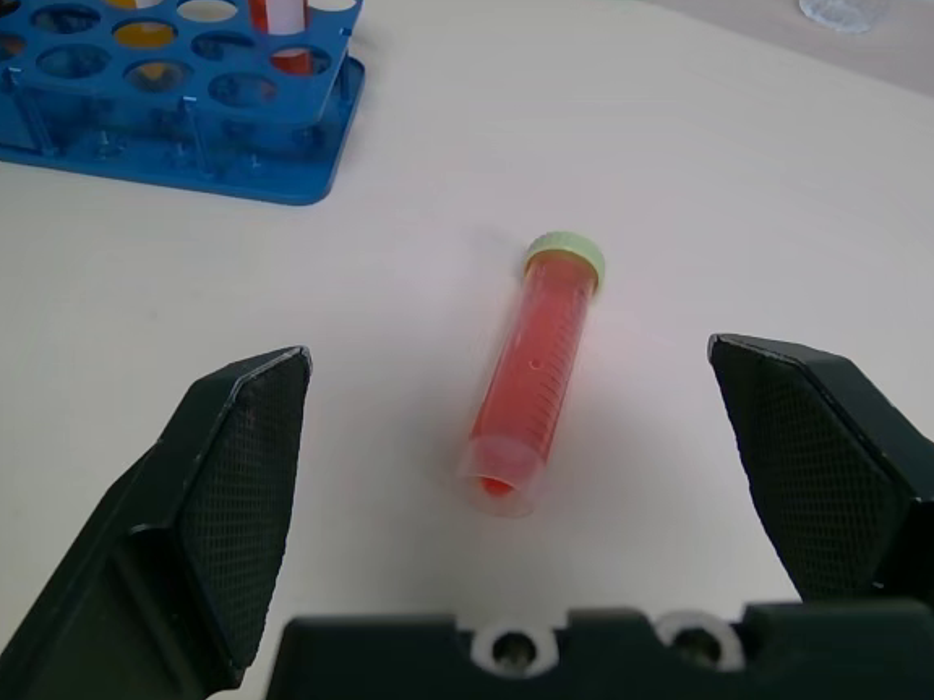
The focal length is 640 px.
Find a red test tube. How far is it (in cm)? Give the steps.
Position in the image: (513, 431)
Edges: (497, 362), (567, 383)
Size in the image = √((567 - 497)² + (383 - 362)²) = 73 px
Real size ≈ 2.5 cm
Distance from the camera = focal length × real size / size in the image = 640 × 2.5 / 73 = 21.9 cm
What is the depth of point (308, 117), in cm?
26.6
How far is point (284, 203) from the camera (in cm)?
29.2
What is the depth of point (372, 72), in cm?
36.5
